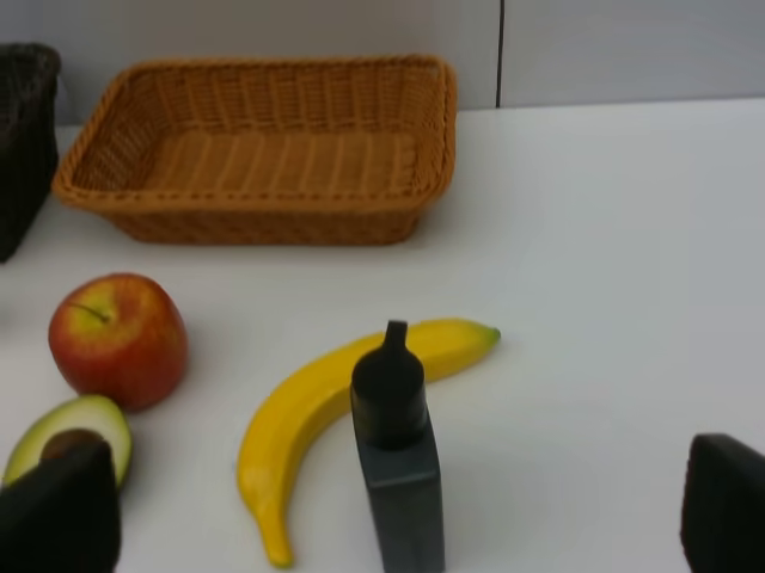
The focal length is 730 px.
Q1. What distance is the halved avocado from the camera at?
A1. 0.43 m

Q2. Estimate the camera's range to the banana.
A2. 0.44 m

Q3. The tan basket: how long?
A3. 0.30 m

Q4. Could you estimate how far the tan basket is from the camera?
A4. 0.66 m

